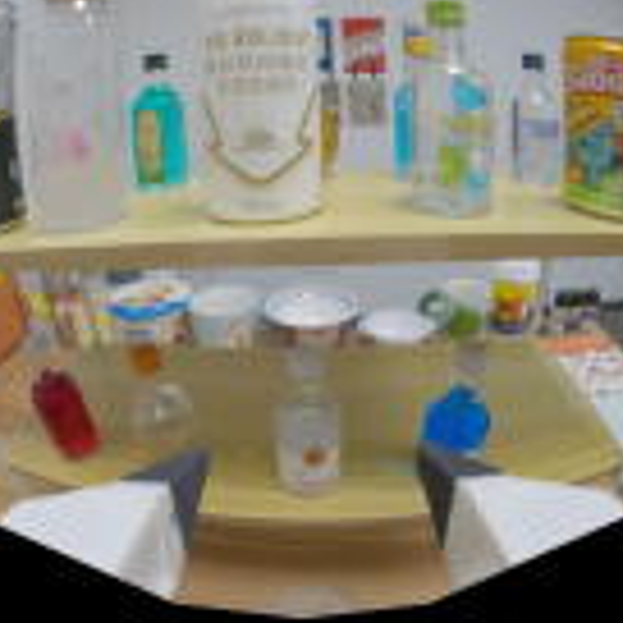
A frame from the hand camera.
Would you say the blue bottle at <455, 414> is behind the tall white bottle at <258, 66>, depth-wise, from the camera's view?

yes

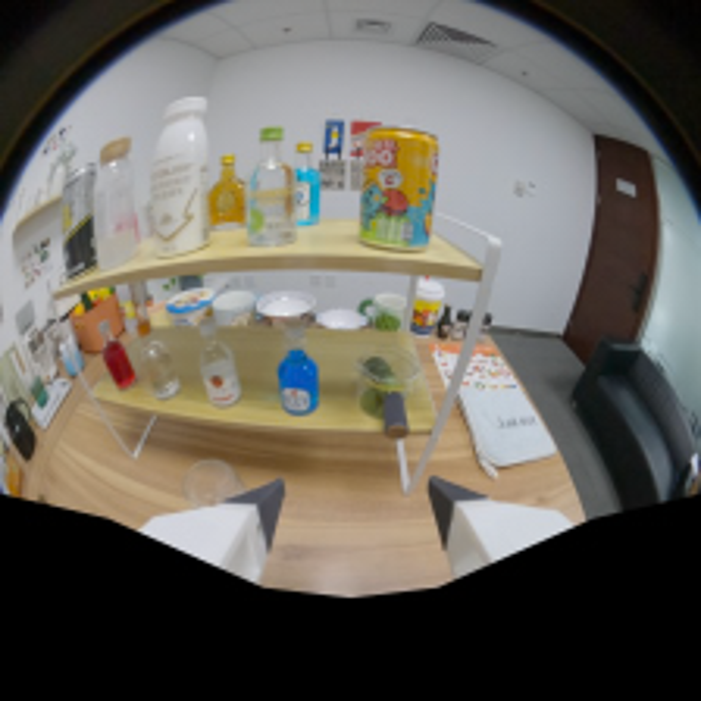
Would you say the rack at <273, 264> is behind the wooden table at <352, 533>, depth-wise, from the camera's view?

no

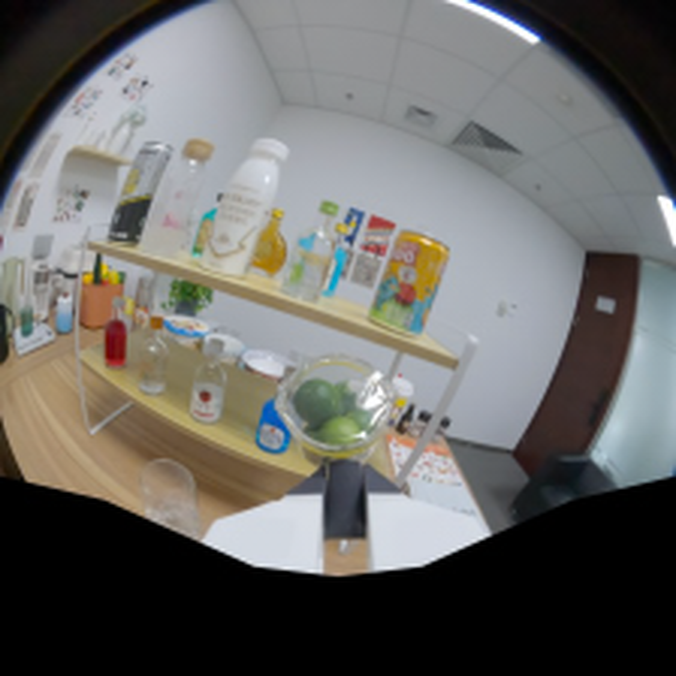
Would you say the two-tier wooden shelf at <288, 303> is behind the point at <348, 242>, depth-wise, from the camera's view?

no

